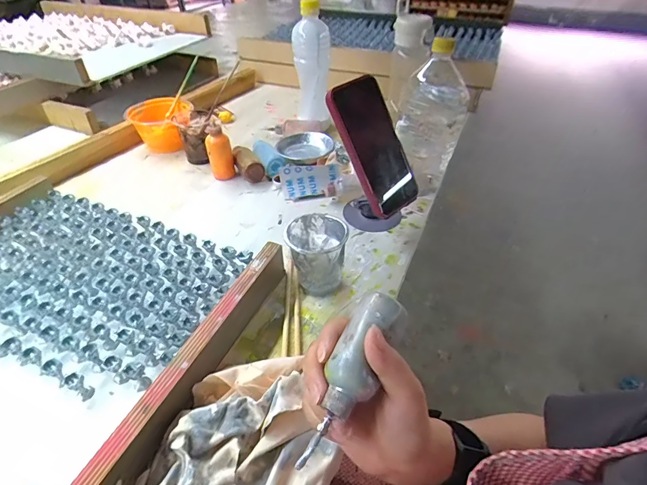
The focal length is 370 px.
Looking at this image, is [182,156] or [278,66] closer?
[182,156]

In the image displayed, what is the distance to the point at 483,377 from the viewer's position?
1.245m

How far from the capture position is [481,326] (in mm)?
1395

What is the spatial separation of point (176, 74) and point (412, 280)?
1237mm

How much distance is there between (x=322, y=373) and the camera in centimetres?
24.5

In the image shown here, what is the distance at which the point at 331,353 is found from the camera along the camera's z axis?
24.7 centimetres

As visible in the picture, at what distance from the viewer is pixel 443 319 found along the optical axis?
4.721ft

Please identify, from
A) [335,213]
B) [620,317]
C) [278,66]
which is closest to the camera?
[335,213]

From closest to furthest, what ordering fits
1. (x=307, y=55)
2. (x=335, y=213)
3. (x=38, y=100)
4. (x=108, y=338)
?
(x=108, y=338) < (x=335, y=213) < (x=307, y=55) < (x=38, y=100)

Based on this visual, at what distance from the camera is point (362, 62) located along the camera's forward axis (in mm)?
839

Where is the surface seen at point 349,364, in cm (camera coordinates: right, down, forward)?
(1.7, 7.7, 23.8)

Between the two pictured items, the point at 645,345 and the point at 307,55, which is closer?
the point at 307,55

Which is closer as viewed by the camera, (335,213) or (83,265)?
(83,265)

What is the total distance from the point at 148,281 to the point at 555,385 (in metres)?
1.323

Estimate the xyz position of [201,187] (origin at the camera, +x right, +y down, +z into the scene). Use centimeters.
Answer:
(-20.6, -9.2, 62.7)

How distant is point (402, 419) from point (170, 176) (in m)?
0.563

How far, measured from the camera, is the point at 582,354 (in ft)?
4.176

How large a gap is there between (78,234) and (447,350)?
46.64 inches

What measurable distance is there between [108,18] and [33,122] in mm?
486

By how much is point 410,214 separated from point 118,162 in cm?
51.8

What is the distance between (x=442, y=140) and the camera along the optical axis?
600 mm

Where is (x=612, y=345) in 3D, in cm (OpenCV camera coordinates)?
(100.0, 35.7, 128.9)

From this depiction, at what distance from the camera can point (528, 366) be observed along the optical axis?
125.9cm
